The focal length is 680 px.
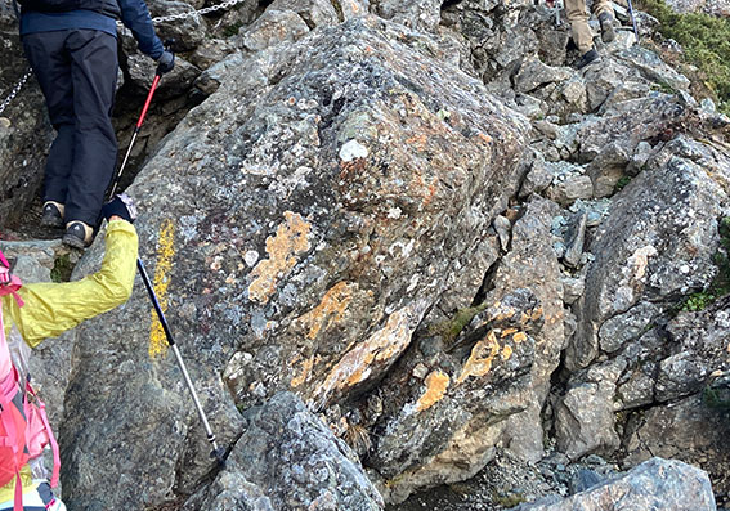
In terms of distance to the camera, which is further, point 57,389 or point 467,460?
point 467,460

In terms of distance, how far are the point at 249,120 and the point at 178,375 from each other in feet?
7.50

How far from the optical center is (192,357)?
17.3 feet

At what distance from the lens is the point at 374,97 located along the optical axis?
5866 mm

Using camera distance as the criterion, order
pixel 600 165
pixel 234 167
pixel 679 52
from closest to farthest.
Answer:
pixel 234 167
pixel 600 165
pixel 679 52

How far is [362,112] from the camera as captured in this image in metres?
5.74

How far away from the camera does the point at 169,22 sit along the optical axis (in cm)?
774

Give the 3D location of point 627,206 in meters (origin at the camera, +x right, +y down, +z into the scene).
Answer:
(3.05, -0.57, 7.70)

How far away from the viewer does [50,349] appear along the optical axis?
514 cm

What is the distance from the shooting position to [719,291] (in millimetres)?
6702

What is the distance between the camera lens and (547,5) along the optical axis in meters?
11.9

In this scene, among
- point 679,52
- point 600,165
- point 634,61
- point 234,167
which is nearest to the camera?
point 234,167

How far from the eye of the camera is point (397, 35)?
26.0 ft

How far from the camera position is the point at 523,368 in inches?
250

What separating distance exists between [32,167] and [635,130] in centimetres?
706

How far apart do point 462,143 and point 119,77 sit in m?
3.75

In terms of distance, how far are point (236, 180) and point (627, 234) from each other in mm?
4270

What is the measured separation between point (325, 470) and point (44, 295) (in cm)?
206

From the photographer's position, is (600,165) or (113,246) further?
(600,165)

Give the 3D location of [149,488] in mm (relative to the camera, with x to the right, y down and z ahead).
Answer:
(-1423, 1534, 4837)

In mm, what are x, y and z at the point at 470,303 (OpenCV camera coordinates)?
(1030, 446, 6607)

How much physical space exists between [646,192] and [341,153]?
402cm
